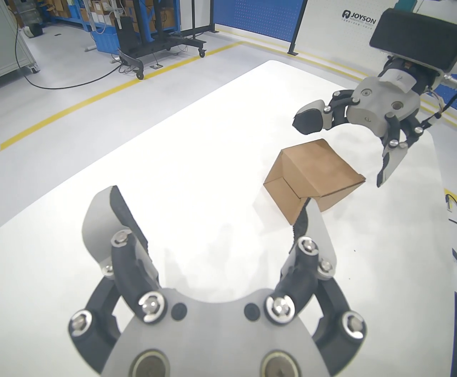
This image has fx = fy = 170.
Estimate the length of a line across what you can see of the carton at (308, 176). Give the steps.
Actual size ≈ 10.7 cm
Edge pixels: (274, 200), (339, 156)
Size in the image = sqrt((339 - 274)^2 + (200 - 156)^2) = 78 px
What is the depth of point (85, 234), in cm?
7.5
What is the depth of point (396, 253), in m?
0.241
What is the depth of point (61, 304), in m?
0.166
